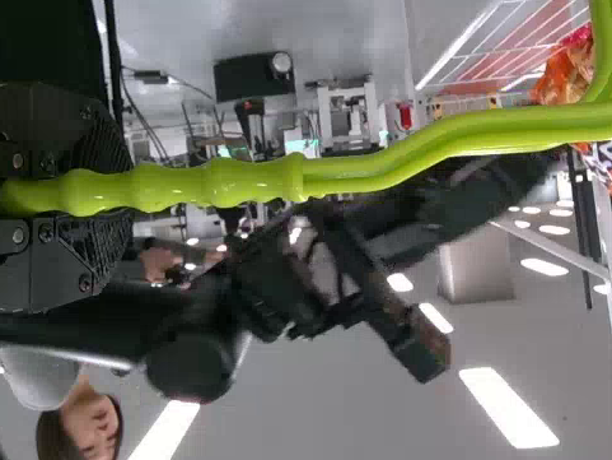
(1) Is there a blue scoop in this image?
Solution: no
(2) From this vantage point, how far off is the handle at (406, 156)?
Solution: It's about 6.0 in away.
